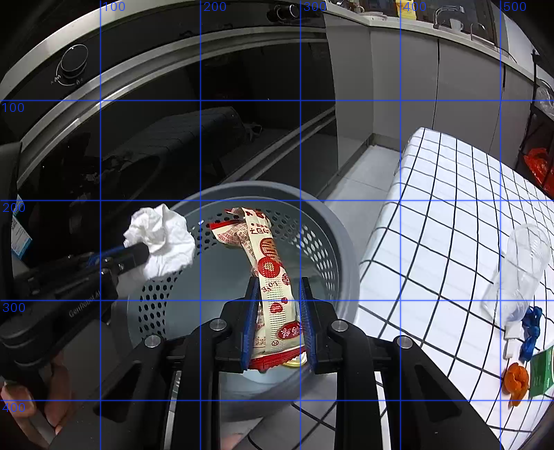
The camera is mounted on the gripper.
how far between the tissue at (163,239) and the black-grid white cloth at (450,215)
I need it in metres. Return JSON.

{"answer_m": 0.32}

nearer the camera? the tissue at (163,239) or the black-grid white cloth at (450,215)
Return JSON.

{"answer": "tissue"}

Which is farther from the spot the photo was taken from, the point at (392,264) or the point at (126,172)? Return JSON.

{"answer": "point at (126,172)"}

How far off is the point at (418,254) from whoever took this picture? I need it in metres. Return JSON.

{"answer_m": 0.18}

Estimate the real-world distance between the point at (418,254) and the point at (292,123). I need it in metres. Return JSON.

{"answer_m": 0.46}

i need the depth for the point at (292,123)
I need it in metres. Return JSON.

{"answer_m": 0.50}

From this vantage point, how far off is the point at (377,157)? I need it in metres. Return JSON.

{"answer_m": 1.03}

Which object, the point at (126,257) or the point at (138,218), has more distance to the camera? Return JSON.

{"answer": "point at (138,218)"}

